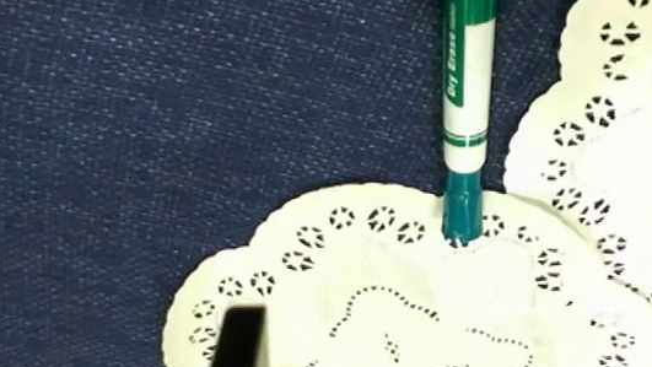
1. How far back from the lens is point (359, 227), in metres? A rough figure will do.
Looks like 0.39 metres.
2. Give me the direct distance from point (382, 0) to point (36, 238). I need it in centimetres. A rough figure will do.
My estimate is 18 centimetres.
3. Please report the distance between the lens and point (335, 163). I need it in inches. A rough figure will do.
Maybe 15 inches.
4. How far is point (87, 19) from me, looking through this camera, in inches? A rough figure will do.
The camera is 13 inches from point (87, 19).
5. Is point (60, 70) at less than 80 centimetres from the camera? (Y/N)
Y
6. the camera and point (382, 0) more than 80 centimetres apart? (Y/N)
N
